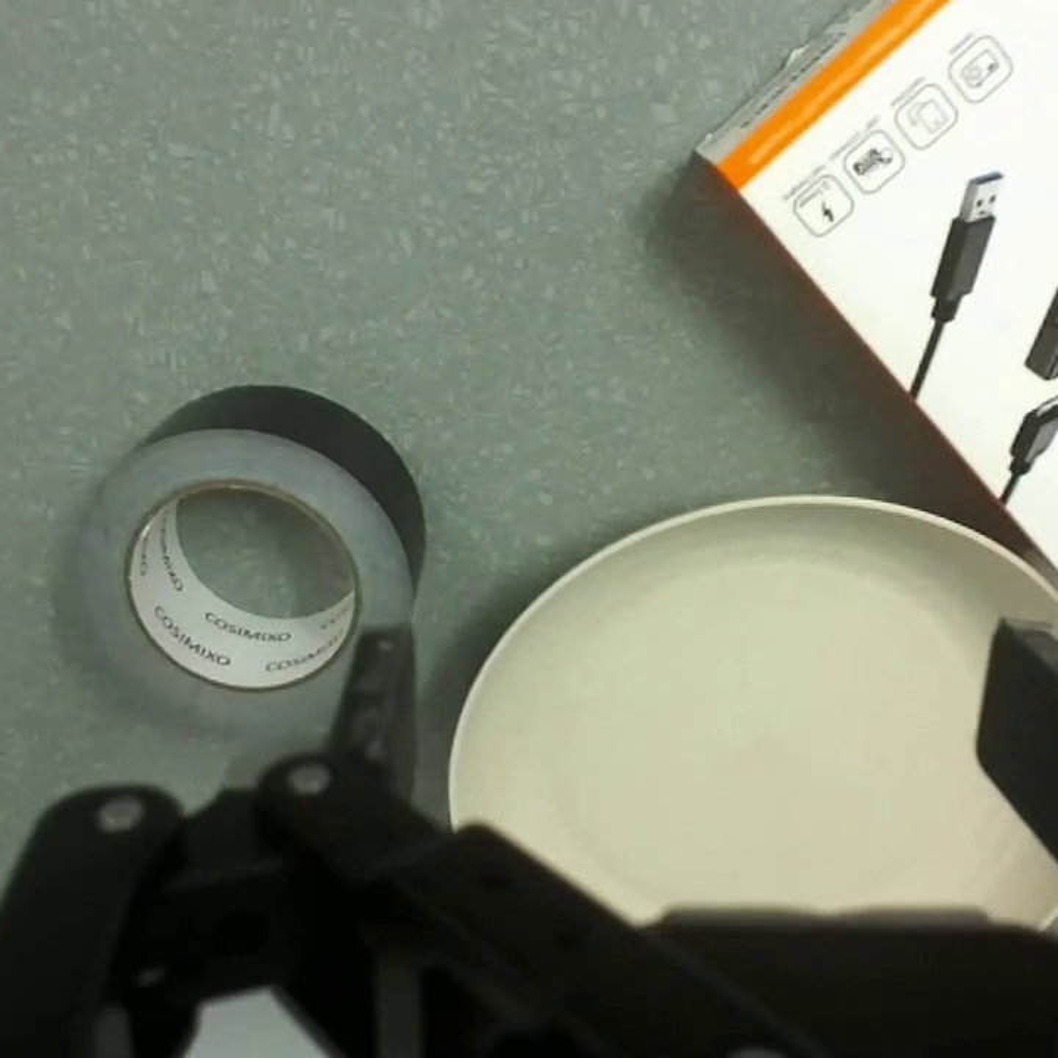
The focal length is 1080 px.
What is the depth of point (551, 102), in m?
0.348
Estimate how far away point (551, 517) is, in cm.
40.6
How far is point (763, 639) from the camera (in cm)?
41.8
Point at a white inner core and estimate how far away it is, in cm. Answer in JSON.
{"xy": [250, 651], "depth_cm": 40.6}
